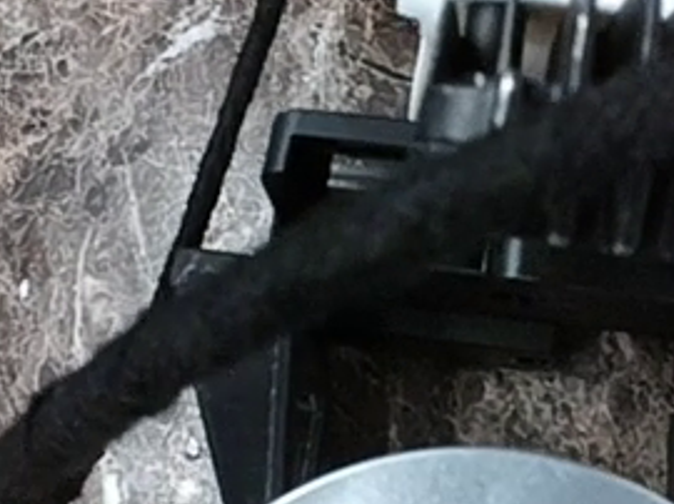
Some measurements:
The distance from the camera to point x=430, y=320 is 177 millimetres.
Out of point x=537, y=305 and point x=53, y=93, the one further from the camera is point x=53, y=93.
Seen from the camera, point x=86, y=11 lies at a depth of 273 millimetres.
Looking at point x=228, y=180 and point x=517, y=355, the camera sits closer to point x=517, y=355.
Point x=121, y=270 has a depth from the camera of 231 millimetres.
